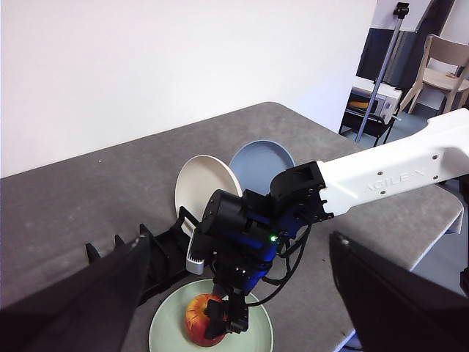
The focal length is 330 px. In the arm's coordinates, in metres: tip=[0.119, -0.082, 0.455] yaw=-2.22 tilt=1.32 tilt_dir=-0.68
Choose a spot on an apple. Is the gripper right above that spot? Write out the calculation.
Apple: pixel (199, 321)
Spot straight below the gripper: below the image
Error right in the image ≈ -0.023 m
Error up in the image ≈ 0.197 m
Image right, in the arm's axes = (cos(yaw), sin(yaw)) = (cos(-2.22), sin(-2.22)) = (-0.605, -0.797)
Image up, in the arm's axes = (-sin(yaw), cos(yaw)) = (0.797, -0.605)
Move = error right × image right + error up × image up = -0.023 × (-0.605, -0.797) + 0.197 × (0.797, -0.605) = (0.171, -0.101) m
Target = tip + move = (0.119, -0.082) + (0.171, -0.101) = (0.290, -0.183) m
Distance to move = √(0.171² + (-0.101)²) = 0.199 m
Lined up (within 0.02 m)? 0.199 ≥ 0.02, so no
